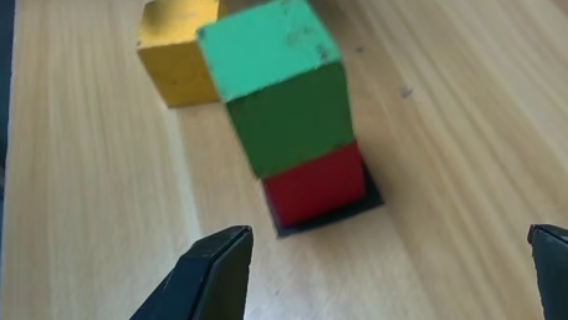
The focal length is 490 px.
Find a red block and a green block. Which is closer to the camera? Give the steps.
Red block: at (326, 183), depth ≈ 19.8 cm
Green block: at (274, 59), depth ≈ 15.5 cm
Depths: 15.5 < 19.8
Closer: green block
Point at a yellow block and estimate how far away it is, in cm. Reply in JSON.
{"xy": [168, 50], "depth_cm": 23.5}
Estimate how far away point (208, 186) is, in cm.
23.1
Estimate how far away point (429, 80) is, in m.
0.254
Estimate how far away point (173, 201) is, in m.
0.227
